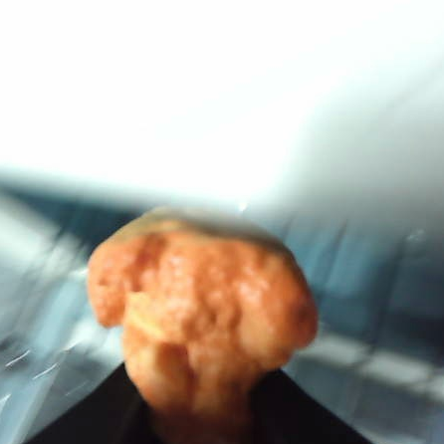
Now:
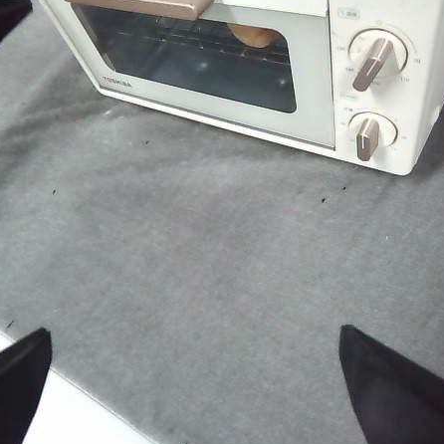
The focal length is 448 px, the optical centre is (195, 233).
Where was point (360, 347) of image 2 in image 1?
on the gripper
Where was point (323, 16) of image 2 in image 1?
out of view
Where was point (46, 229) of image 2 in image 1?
out of view
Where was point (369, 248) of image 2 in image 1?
out of view
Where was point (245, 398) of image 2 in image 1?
out of view
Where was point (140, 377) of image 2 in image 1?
out of view
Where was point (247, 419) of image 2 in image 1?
out of view
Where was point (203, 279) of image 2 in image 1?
out of view
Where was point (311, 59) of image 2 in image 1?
out of view
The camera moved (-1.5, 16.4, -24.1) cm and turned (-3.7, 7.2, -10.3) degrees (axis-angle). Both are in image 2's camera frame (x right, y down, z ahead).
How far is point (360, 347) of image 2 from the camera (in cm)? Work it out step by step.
Same point in image 1: it moves with the camera, so can't triangulate
Depth ≈ 10.6 cm
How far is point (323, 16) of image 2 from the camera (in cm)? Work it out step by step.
Same point in image 1: out of view, so can't triangulate
Depth ≈ 28.4 cm
